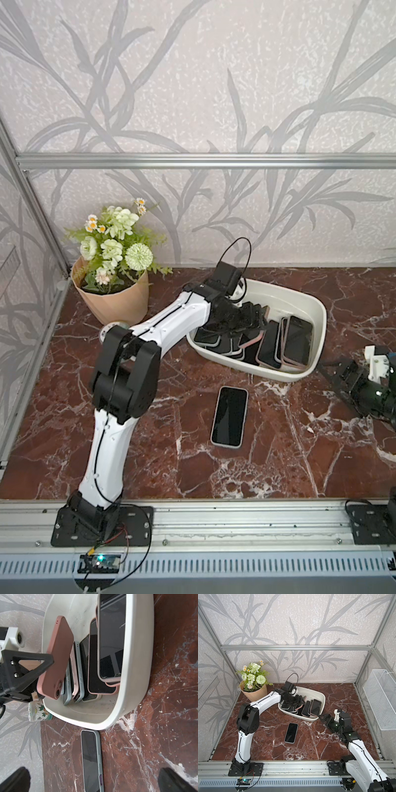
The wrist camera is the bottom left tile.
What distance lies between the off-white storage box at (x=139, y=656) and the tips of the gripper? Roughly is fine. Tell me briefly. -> The off-white storage box at (x=139, y=656) sits 0.12 metres from the gripper's fingertips.
